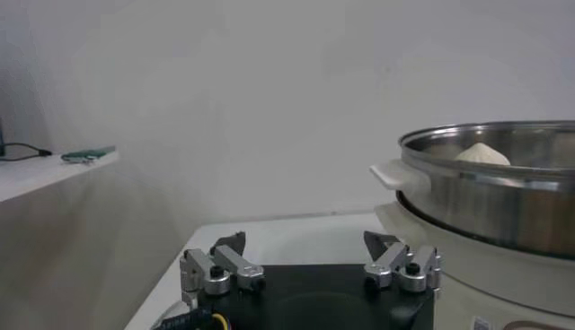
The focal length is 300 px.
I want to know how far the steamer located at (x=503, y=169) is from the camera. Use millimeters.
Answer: Roughly 236 mm.
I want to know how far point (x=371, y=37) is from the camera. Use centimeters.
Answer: Point (x=371, y=37) sits about 60.6 cm away.
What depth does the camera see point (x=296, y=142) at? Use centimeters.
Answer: Roughly 66.9 cm.
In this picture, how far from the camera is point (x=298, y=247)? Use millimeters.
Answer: 579 mm from the camera.
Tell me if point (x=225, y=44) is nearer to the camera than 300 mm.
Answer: nope
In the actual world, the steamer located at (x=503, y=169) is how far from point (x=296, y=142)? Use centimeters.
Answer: Roughly 46.5 cm.
